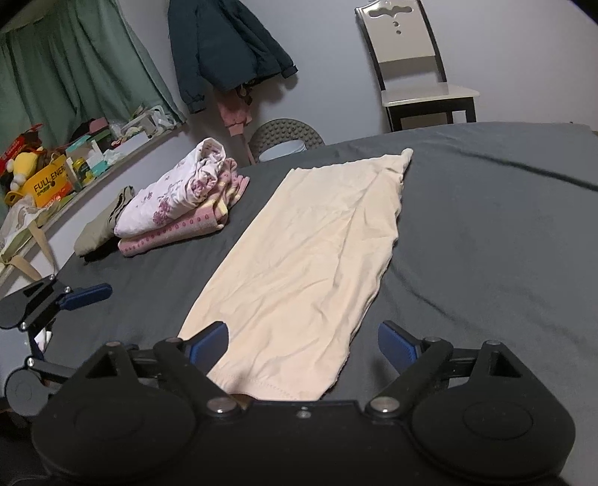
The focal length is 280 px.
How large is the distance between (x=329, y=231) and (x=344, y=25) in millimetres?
1480

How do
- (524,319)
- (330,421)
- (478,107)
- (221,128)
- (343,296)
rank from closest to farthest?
(330,421), (524,319), (343,296), (478,107), (221,128)

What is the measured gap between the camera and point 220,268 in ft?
1.03

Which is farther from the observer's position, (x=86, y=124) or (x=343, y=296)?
(x=86, y=124)

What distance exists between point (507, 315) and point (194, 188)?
40.0 cm

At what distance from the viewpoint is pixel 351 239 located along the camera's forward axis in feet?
0.86

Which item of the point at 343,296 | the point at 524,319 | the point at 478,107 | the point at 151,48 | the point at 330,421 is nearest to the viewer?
the point at 330,421

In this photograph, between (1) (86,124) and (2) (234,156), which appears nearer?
(1) (86,124)

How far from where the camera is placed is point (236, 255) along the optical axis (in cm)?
32.7

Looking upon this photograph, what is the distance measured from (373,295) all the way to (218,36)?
139.8 centimetres

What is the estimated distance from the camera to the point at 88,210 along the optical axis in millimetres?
788

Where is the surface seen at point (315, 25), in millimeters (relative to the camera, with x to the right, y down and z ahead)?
(61, -1277, 1122)

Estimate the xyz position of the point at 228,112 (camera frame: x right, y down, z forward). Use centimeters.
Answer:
(-38.7, -75.6, 125.7)

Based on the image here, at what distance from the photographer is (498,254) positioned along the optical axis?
0.20 m

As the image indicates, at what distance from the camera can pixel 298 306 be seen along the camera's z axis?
23.8 centimetres

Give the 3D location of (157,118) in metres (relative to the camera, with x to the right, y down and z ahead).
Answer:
(-0.717, -0.692, 1.100)

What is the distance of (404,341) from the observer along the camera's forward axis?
0.10 m

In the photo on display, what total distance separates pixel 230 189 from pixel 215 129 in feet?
4.40

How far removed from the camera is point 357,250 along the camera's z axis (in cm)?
25.0

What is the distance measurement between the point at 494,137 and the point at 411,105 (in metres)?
0.72

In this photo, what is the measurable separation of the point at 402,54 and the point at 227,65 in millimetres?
877

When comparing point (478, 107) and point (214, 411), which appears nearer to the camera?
point (214, 411)

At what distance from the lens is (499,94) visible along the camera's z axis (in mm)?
1101
